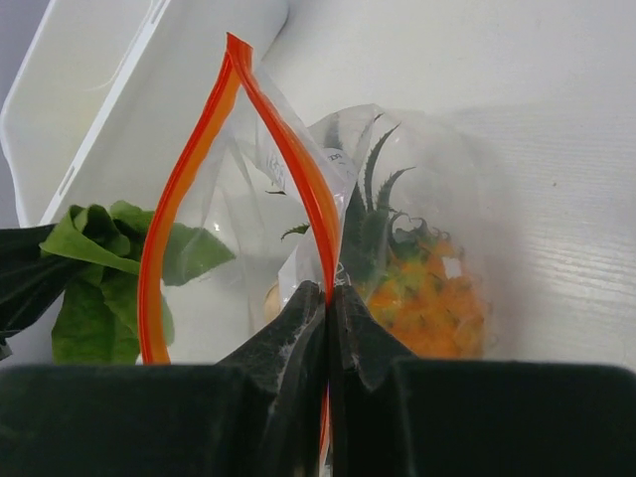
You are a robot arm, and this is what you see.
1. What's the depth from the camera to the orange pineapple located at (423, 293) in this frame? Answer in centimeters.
About 31.3 cm from the camera.
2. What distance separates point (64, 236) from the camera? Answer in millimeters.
It's roughly 266 mm from the lens.
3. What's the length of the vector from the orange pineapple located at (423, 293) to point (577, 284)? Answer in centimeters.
Best guess: 10.2 cm.
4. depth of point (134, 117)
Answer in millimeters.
About 455 mm.
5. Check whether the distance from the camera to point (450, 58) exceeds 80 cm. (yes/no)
no
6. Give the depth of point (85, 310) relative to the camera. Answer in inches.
Depth: 11.5 in.
